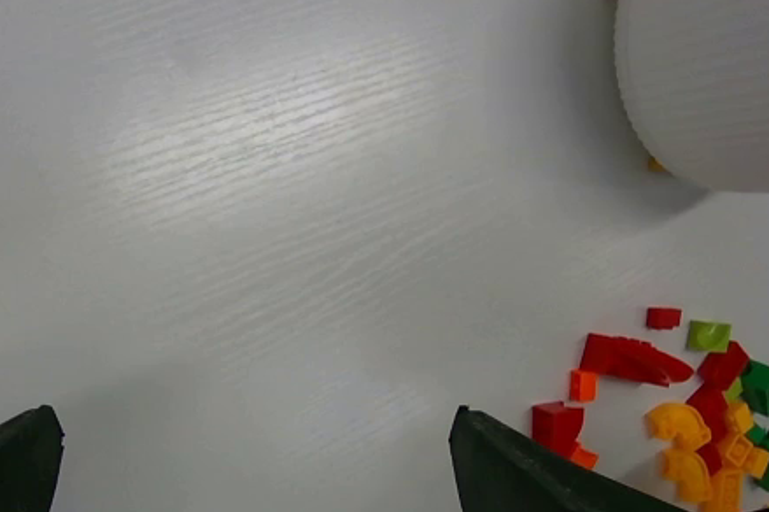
**Question:** Do you disagree or agree: the gripper isn't to the left of the red lego brick at pixel x=722, y=367 in the wrist camera image.
**Answer:** disagree

**Question:** To slide the red lego brick at pixel x=722, y=367 to the nearest side edge of the photo, which way should it move, left or right?
**Answer:** right

